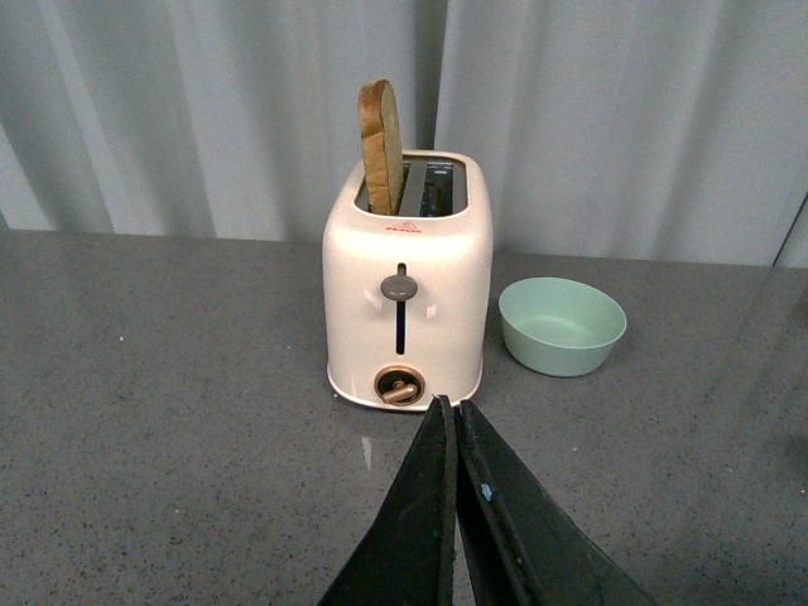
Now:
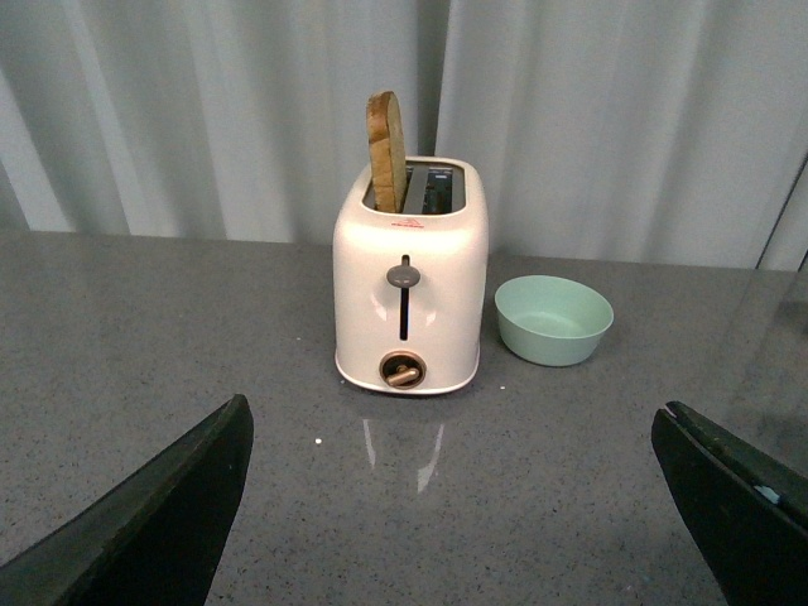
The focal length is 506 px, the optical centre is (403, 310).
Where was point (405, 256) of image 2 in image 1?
[401, 265]
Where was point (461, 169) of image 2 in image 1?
[462, 164]
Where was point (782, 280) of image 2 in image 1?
[801, 279]
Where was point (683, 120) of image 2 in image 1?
[699, 109]
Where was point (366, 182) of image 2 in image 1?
[359, 181]
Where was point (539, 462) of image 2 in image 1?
[548, 487]
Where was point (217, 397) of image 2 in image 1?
[200, 414]
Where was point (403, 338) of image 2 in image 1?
[399, 353]
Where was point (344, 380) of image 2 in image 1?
[336, 395]
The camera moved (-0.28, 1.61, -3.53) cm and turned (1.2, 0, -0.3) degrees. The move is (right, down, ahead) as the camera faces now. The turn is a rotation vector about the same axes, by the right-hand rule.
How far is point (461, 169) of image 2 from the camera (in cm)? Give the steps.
Match in image 1: (462, 164)
Lens distortion: small
Without the rotation = (462, 164) rotated by (-1.2, 0, 0.3) degrees = (462, 176)
Parallax in y = 176 - 169 = 7 px, too small to triangulate
Estimated depth ~ 52.8 cm
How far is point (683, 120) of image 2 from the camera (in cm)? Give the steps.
Match in image 1: (699, 109)
Lens distortion: small
Without the rotation = (699, 109) rotated by (-1.2, 0, 0.3) degrees = (698, 123)
Parallax in x = 698 - 683 = 15 px
Pixels from centre = 698 - 403 = 295 px
Depth = (focal length * move right - pixels from centre * move ahead) / parallax = (506 * (-0.28) - 295 * (-3.53)) / 15 = (-141.68 - (-1041.35)) / 15 = 899.67 / 15 = 60.0 cm
